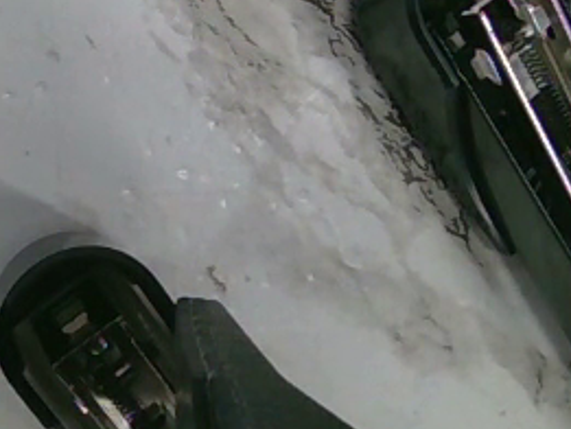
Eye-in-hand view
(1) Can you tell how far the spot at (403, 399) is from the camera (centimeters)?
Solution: Its depth is about 20 cm.
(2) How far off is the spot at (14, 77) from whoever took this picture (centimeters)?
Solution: I'd say 16 cm.
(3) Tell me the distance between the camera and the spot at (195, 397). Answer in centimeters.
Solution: Roughly 11 cm from the viewpoint.
